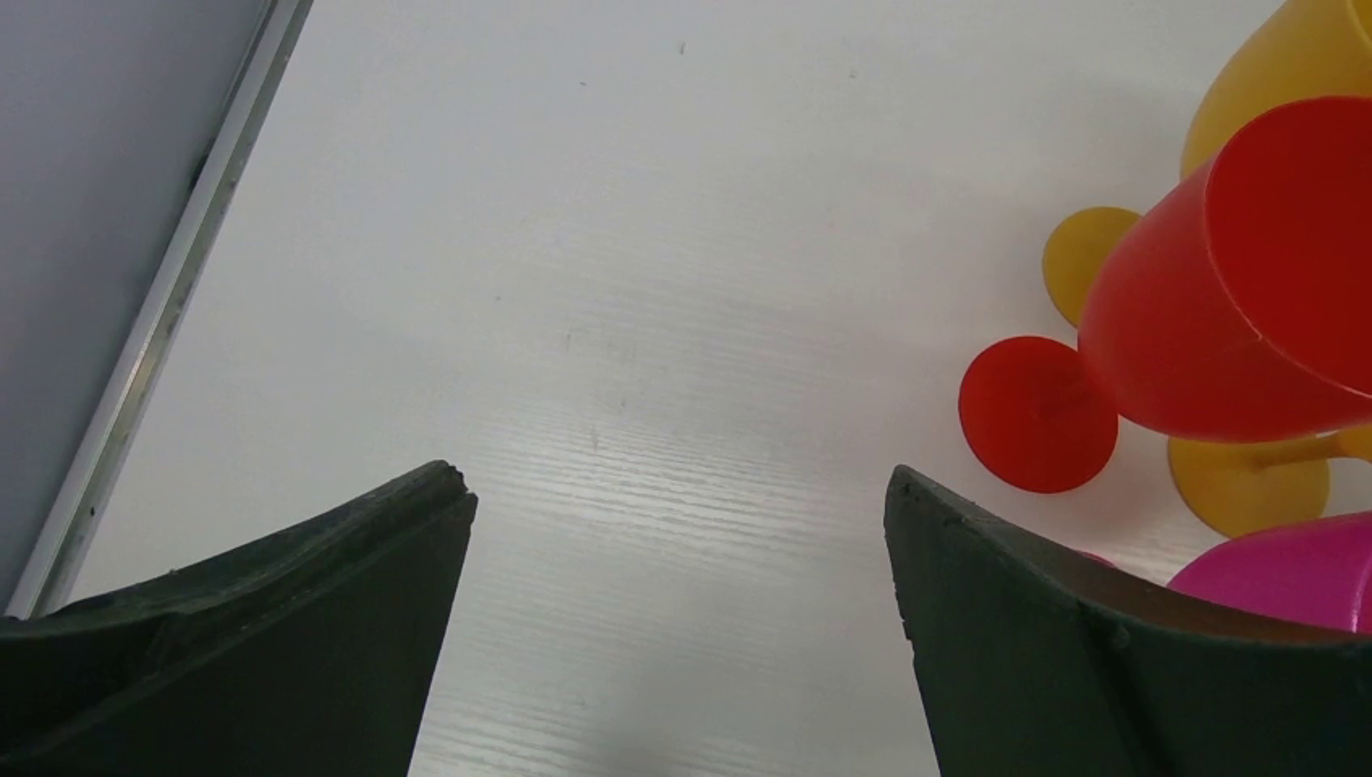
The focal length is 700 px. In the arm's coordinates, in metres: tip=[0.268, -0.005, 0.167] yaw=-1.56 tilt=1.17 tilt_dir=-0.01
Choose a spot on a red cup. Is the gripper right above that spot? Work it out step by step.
Red cup: at (1227, 324)
Going straight down, the gripper lands at: (671, 537)
Error right in the image: about 0.130 m
Error up in the image: about 0.037 m
Image right, in the arm's axes = (cos(yaw), sin(yaw)) = (cos(-1.56), sin(-1.56)) = (0.011, -1.000)
Image up, in the arm's axes = (-sin(yaw), cos(yaw)) = (1.000, 0.011)
Move = error right * image right + error up * image up = 0.130 * (0.011, -1.000) + 0.037 * (1.000, 0.011) = (0.038, -0.130) m
Goal = tip + move = (0.268, -0.005) + (0.038, -0.130) = (0.306, -0.135) m
Length of the move = sqrt(0.038^2 + (-0.130)^2) = 0.135 m
Lined up (within 0.02 m)? 0.135 >= 0.02, so no
